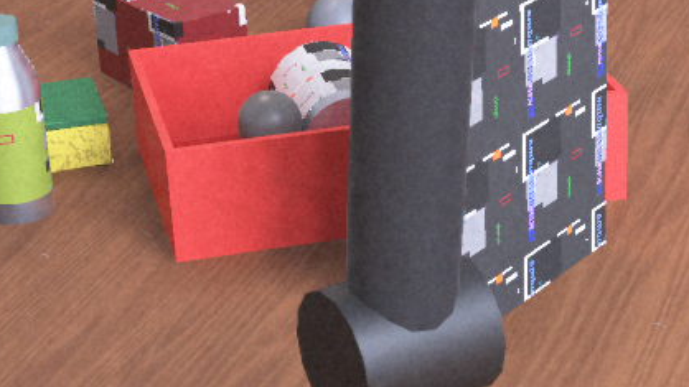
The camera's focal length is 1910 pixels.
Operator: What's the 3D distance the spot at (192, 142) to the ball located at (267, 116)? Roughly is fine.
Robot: The segment joining the spot at (192, 142) and the ball located at (267, 116) has a length of 17 cm.
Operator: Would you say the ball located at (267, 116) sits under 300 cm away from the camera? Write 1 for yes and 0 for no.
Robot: 1
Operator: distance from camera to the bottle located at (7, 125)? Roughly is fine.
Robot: The distance between the lens and the bottle located at (7, 125) is 125 cm.
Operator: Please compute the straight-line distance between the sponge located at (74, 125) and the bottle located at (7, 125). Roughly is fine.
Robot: The distance from the sponge located at (74, 125) to the bottle located at (7, 125) is 10 cm.
